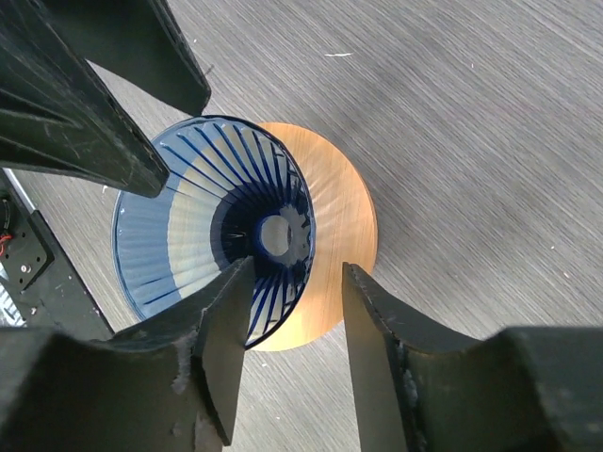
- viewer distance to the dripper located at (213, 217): 195mm
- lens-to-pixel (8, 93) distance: 104mm
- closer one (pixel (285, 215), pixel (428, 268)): pixel (285, 215)
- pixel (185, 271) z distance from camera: 186mm
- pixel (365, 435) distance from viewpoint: 102mm
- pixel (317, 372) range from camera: 328mm
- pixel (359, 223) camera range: 176mm
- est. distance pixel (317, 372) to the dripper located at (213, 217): 199mm
